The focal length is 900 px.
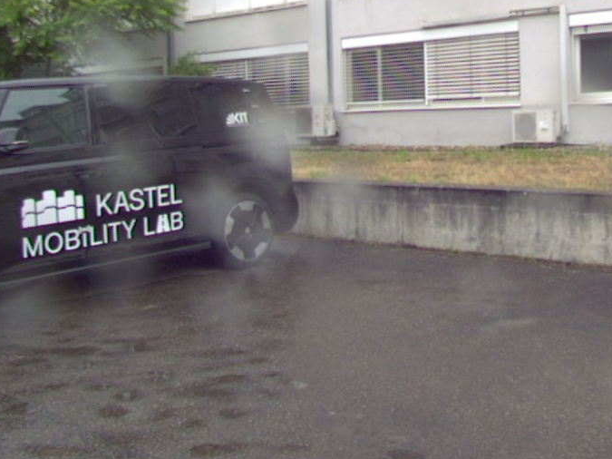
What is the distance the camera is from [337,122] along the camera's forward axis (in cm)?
1806

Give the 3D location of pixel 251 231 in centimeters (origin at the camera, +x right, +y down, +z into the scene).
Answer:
(-52, 1, 905)

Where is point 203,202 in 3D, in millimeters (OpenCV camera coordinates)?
(-936, -252, 8598)

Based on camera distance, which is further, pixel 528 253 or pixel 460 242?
pixel 460 242

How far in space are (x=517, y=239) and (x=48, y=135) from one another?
455 centimetres

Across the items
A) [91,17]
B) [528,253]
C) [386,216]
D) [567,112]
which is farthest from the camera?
[91,17]

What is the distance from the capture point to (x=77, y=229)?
7760mm

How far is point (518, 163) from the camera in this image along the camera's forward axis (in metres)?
12.1

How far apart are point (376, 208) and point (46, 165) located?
3.76 metres

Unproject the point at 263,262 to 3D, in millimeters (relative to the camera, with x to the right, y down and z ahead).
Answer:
(-409, 305, 9191)

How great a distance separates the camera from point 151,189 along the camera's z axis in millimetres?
8299

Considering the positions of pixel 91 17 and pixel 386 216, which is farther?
pixel 91 17

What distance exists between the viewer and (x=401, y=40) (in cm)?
1662

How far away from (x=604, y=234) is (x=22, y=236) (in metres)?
4.92

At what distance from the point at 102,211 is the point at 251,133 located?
1779 millimetres

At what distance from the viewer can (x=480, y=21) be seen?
595 inches

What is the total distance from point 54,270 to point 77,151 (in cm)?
97

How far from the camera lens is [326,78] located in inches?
716

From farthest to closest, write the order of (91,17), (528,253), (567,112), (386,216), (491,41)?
(91,17) → (491,41) → (567,112) → (386,216) → (528,253)

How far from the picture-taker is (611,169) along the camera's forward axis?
10039mm

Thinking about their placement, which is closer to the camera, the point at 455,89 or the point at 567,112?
the point at 567,112

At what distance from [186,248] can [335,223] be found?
94.0 inches

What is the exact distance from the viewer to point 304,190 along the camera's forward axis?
10.8 m
